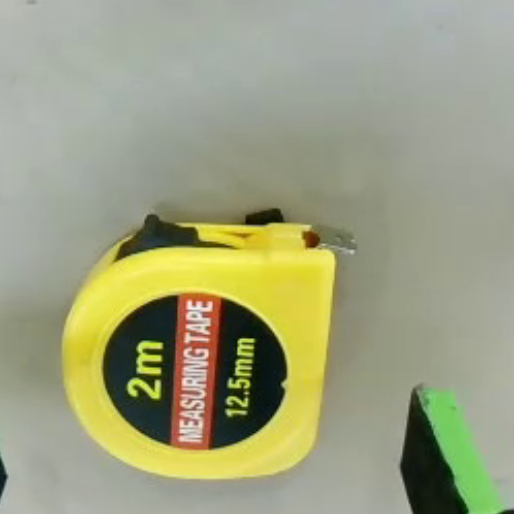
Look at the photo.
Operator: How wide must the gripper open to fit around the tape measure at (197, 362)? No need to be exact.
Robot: about 0.05 metres
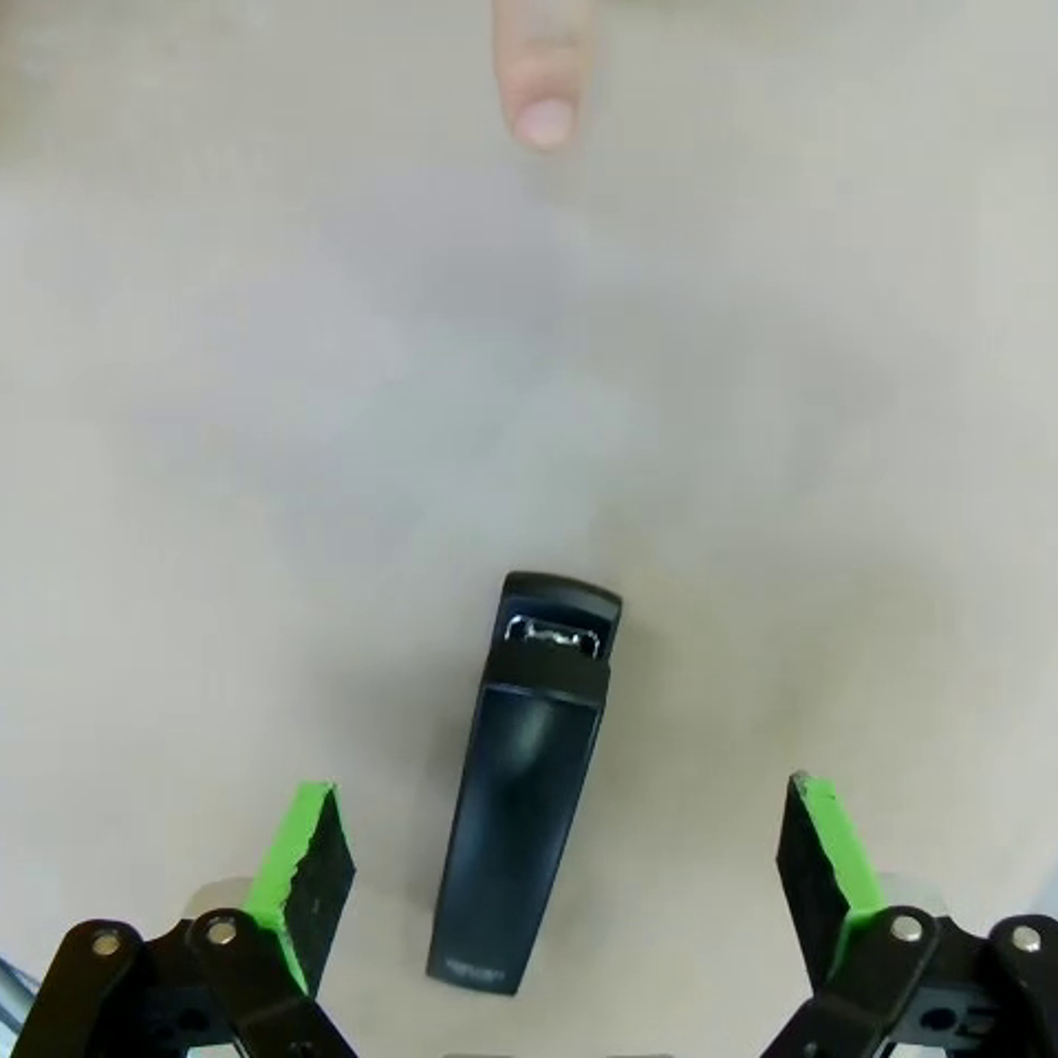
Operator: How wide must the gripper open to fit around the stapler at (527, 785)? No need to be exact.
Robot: about 0.03 metres
